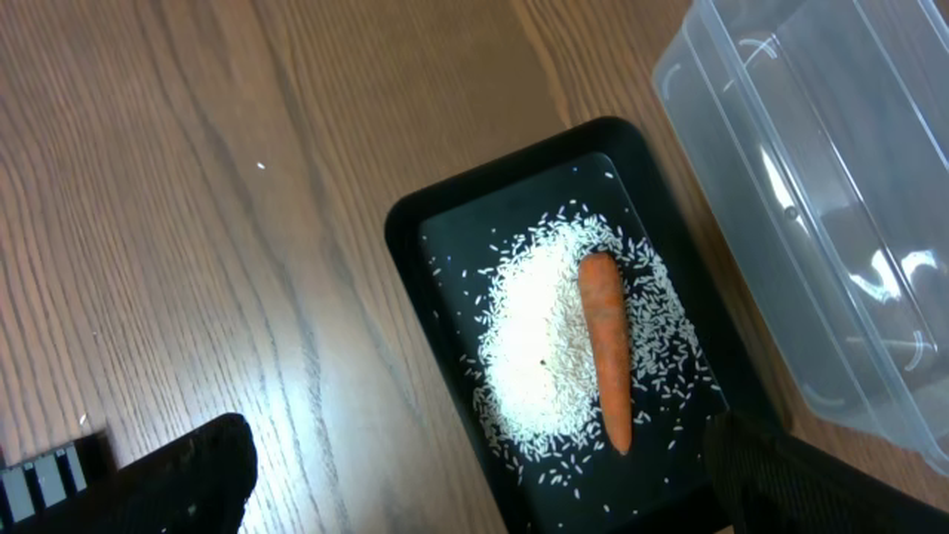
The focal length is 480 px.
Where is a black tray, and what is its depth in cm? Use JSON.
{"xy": [479, 208], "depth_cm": 35.4}
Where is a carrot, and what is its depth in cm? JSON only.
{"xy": [601, 284], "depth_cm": 32.5}
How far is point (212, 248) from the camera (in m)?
0.345
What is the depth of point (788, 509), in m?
0.072
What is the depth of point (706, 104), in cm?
31.6
